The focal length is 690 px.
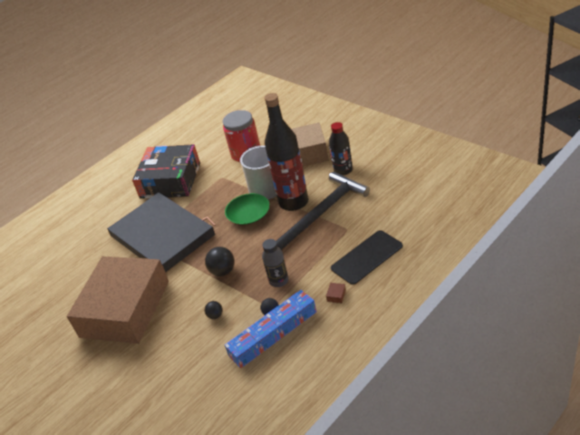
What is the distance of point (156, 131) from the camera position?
2042 mm

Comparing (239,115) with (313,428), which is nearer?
(313,428)

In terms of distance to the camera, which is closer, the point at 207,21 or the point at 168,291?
the point at 168,291

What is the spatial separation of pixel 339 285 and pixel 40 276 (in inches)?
28.63

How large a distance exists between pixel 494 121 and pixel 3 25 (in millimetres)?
3753

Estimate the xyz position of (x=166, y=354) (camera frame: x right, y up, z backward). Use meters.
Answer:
(-0.252, -0.279, -1.411)

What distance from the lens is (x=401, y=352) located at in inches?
41.80

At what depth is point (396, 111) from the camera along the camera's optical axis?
11.426 ft

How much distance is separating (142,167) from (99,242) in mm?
231

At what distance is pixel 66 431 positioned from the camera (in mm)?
1313

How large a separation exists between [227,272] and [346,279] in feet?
0.866

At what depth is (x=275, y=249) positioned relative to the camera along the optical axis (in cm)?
143.9

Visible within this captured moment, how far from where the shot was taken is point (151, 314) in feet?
4.898

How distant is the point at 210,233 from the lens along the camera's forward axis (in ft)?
5.394

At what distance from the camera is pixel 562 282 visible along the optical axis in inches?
62.80

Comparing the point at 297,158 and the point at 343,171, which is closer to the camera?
the point at 297,158

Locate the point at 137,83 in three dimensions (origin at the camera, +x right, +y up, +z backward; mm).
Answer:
(-914, 800, -4151)
